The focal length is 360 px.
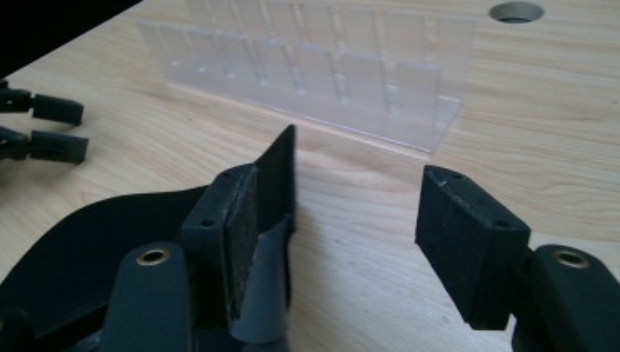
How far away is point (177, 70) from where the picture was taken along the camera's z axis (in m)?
0.360

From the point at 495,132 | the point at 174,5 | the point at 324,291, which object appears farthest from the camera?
the point at 174,5

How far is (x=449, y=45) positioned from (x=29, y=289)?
1.070ft

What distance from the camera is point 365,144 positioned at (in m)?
0.270

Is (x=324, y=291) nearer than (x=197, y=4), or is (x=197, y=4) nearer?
(x=324, y=291)

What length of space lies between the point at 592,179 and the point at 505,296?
0.195 metres

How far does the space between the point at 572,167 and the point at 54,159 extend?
0.389 metres

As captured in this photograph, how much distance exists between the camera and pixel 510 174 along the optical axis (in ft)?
0.751

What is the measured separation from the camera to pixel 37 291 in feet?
0.721

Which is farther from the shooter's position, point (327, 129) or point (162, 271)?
point (327, 129)

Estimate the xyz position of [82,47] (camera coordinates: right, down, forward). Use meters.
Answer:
(-0.320, -0.181, 0.500)

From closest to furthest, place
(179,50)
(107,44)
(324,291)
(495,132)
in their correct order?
(324,291)
(495,132)
(179,50)
(107,44)

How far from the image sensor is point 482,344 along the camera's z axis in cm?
16.6

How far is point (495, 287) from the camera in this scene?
0.241 ft

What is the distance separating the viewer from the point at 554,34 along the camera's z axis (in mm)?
328

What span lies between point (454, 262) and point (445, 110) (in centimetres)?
21.8

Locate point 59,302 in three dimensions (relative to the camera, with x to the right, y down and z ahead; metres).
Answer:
(-0.151, 0.076, 0.212)

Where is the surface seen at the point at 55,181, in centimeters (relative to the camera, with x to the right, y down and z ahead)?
(-21.8, 0.4, 30.4)

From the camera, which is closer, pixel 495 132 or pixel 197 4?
pixel 495 132

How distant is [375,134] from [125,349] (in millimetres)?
242

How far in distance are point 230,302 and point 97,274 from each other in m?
0.194

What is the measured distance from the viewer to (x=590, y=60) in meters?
0.293

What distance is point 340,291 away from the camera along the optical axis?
19.5 centimetres
